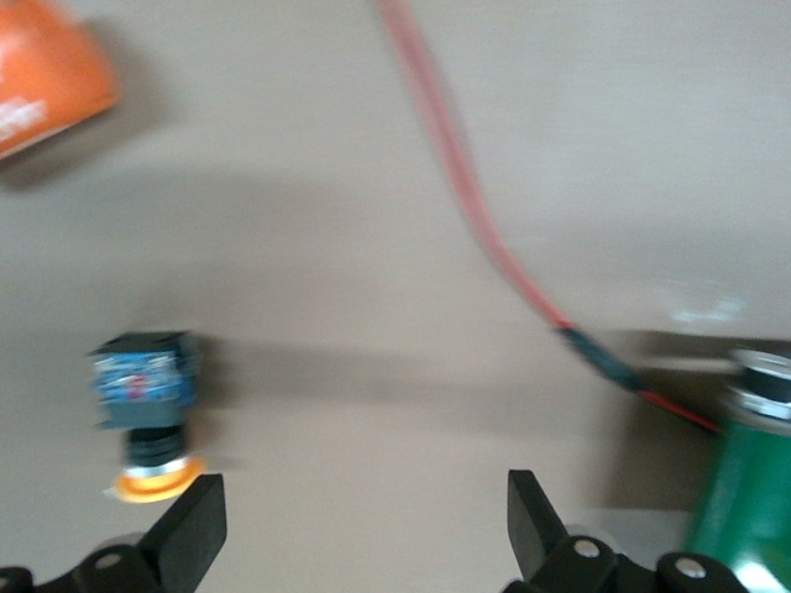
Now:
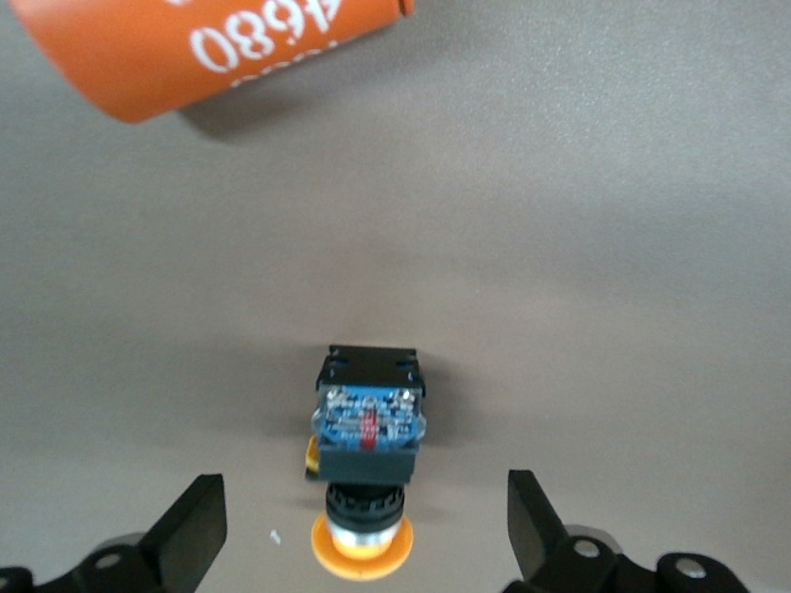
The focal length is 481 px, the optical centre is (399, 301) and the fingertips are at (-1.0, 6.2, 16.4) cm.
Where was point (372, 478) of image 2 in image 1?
[150, 422]
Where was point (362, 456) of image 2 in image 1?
[136, 405]
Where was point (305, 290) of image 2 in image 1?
[94, 294]
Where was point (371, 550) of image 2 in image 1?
[161, 479]
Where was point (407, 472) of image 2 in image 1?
[177, 414]
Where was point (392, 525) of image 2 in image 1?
[177, 458]
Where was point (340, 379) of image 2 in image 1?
[107, 350]
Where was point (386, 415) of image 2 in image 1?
[149, 373]
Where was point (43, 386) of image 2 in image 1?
out of view
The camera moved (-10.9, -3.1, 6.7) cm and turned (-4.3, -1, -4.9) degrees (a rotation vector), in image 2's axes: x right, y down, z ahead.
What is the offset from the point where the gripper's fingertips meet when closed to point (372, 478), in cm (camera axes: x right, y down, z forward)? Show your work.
Same point in image 1: (150, 422)
Lens distortion: small
Without the rotation = (150, 422) rotated by (4.3, 1, 4.9) degrees = (156, 363)
Parallax in x = 156 − 372 = -216 px
Pixels from centre = 156 − 399 = -243 px
Depth = (focal length × move right − pixels from centre × move ahead) ÷ parallax = (481 × (-10.9) − (-243) × 6.7) ÷ (-216) = (-5242.9 − (-1628.1)) ÷ (-216) = -3614.8 ÷ (-216) = 16.7 cm
Right of the camera = (x − centre x) × depth ÷ focal length = (372 − 399) × 16.7 ÷ 481 = -0.9 cm
Down from the camera = (y − centre y) × depth ÷ focal length = (478 − 301) × 16.7 ÷ 481 = 6.1 cm
Offset = (right, down, depth) − fingertips = (-0.9, 6.1, 16.7) − (-1.0, 6.2, 16.4) = (0.1, -0.1, 0.3) cm
Would the fingertips close on that exact spot? yes
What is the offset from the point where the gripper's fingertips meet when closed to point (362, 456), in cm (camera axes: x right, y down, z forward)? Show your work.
Same point in image 1: (136, 405)
Lens distortion: small
Without the rotation = (136, 405) rotated by (4.3, 1, 4.9) degrees = (144, 345)
Parallax in x = 144 − 362 = -218 px
Pixels from centre = 144 − 399 = -255 px
Depth = (focal length × move right − pixels from centre × move ahead) ÷ parallax = (481 × (-10.9) − (-255) × 6.7) ÷ (-218) = (-5242.9 − (-1708.5)) ÷ (-218) = -3534.4 ÷ (-218) = 16.2 cm
Right of the camera = (x − centre x) × depth ÷ focal length = (362 − 399) × 16.2 ÷ 481 = -1.2 cm
Down from the camera = (y − centre y) × depth ÷ focal length = (456 − 301) × 16.2 ÷ 481 = 5.2 cm
Offset = (right, down, depth) − fingertips = (-1.2, 5.2, 16.2) − (-1.0, 6.2, 16.4) = (-0.2, -1.0, -0.2) cm
Would the fingertips close on that exact spot? maybe
